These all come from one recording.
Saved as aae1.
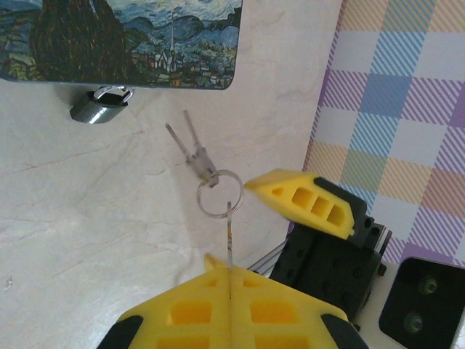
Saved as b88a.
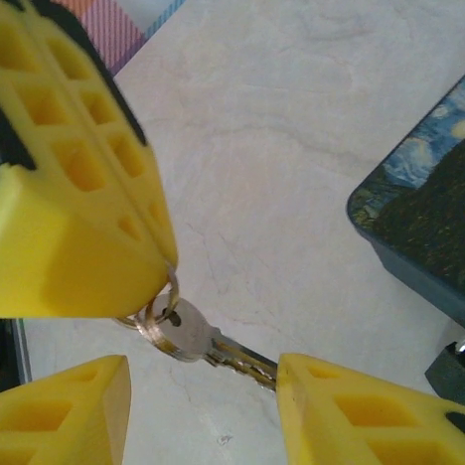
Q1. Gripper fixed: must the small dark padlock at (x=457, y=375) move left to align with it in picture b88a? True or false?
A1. True.

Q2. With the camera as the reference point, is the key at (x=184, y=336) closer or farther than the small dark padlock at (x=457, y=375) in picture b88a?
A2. Closer.

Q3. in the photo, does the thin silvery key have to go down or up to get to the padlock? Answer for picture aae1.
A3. Up.

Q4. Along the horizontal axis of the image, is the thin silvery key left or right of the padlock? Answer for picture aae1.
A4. Right.

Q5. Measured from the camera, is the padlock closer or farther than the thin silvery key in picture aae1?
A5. Closer.

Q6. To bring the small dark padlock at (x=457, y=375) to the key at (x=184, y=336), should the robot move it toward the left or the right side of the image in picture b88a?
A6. Left.

